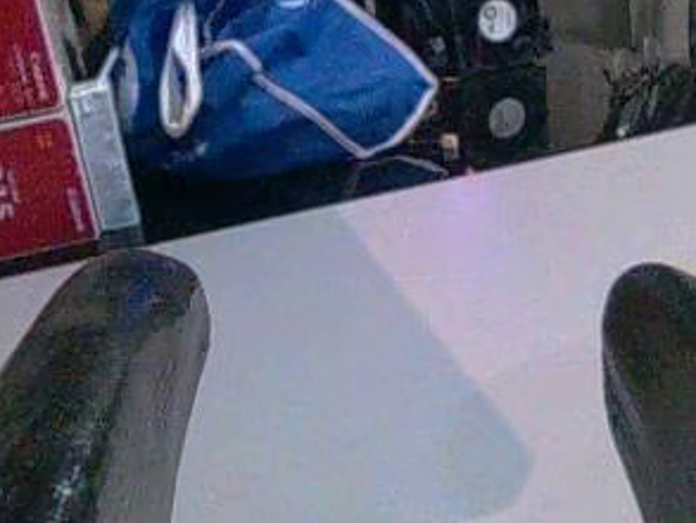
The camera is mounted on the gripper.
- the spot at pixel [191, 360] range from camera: 98 mm
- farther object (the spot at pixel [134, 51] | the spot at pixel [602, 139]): the spot at pixel [602, 139]
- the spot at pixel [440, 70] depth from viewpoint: 1054 mm
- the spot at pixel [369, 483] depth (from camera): 402 mm
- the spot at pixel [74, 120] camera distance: 728 mm
